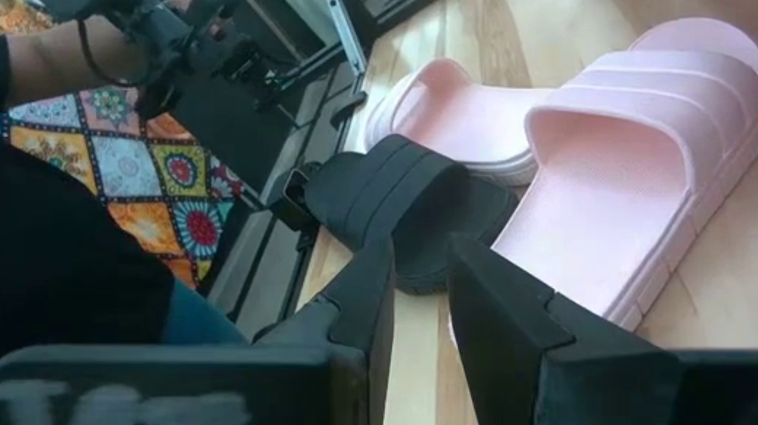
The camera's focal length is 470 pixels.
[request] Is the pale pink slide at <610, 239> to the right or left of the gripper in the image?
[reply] right
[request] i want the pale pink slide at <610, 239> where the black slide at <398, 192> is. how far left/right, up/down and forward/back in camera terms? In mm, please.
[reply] left 98; up 18; forward 94
